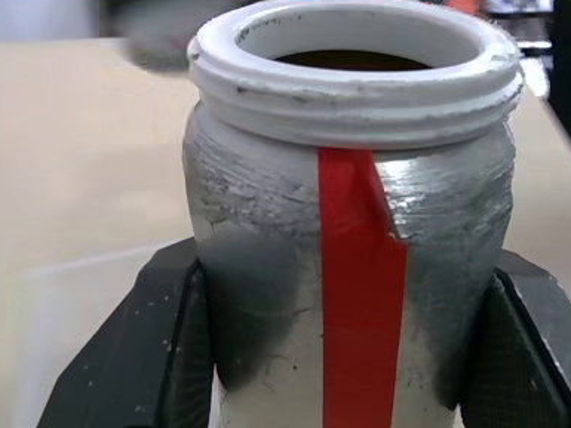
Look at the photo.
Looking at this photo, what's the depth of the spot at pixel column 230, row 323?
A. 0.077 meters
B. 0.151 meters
A.
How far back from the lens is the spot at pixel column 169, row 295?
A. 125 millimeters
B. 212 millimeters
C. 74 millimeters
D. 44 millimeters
C.
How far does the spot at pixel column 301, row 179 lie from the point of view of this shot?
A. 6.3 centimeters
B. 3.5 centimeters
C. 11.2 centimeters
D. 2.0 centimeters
A.
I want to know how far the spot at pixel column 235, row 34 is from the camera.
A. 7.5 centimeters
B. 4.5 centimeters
A.
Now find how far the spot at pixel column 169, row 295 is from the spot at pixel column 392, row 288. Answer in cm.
2.8 centimeters.
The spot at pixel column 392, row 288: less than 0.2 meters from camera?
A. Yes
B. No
A.
